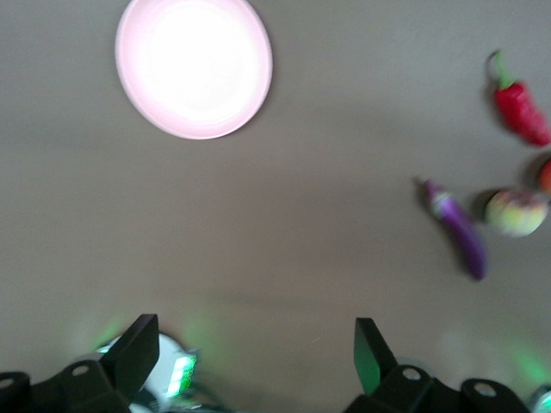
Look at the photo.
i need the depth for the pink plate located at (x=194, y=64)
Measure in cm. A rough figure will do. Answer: roughly 46 cm
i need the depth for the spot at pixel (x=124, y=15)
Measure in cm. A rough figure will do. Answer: roughly 41 cm
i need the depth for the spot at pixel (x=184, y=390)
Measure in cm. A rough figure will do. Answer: roughly 73 cm
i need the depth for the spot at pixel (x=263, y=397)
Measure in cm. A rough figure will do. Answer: roughly 79 cm
